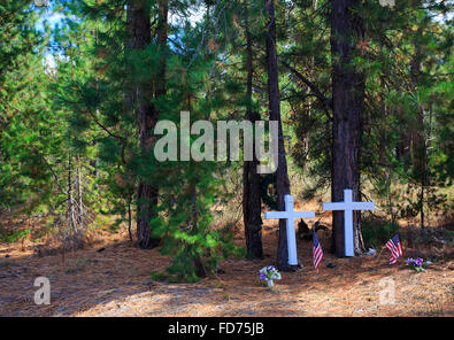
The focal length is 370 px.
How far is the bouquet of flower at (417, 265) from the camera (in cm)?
617.6
